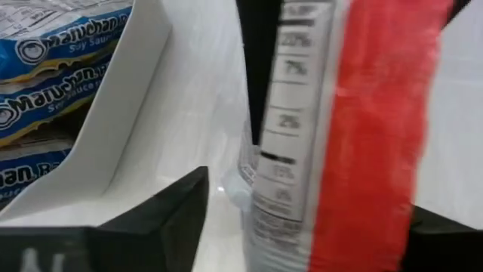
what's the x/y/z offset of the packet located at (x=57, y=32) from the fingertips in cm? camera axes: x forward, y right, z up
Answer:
[2.6, -11.4, 7.8]
